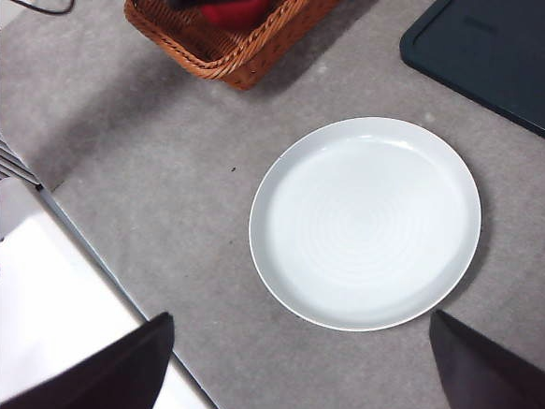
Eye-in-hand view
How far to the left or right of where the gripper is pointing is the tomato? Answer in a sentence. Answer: The side offset from the fingertips to the tomato works out to 6.2 centimetres left.
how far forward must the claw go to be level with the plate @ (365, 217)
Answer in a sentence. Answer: The gripper's remaining advance to be level with the plate is 22.6 centimetres.
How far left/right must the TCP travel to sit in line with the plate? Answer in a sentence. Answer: The left-right offset of the plate with respect to the end effector is 5.3 centimetres right.
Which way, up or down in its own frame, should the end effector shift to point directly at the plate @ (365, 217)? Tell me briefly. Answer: The gripper should go down.
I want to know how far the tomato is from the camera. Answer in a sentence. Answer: From where the picture was taken, the tomato is about 45.2 centimetres away.
